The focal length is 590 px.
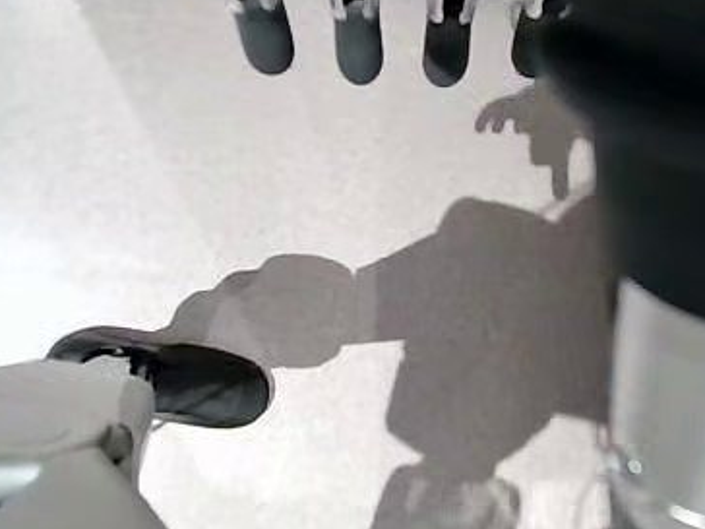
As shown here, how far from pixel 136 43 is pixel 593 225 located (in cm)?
52.6

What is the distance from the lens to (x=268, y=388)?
0.577 meters

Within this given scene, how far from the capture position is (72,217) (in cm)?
58.7

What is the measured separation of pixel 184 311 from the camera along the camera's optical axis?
585 mm

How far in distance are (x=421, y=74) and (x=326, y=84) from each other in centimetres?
11.1

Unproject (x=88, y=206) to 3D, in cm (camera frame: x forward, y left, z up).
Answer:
(59.1, 24.9, 5.5)

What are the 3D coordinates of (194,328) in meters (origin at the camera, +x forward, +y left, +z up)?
(0.584, 0.150, -0.062)

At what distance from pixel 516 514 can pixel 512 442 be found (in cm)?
7.1

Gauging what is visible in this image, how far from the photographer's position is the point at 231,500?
22.09 inches

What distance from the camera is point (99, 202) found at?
593 millimetres

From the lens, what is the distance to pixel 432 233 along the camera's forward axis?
638 millimetres

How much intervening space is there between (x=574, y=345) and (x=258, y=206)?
1.212ft

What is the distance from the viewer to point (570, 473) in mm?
601

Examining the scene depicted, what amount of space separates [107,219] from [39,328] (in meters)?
0.115

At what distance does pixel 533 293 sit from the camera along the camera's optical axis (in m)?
0.635

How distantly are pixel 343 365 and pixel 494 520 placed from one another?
0.722 feet

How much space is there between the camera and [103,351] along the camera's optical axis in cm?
52.9

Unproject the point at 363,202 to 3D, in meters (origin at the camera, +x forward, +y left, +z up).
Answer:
(0.634, -0.013, 0.067)
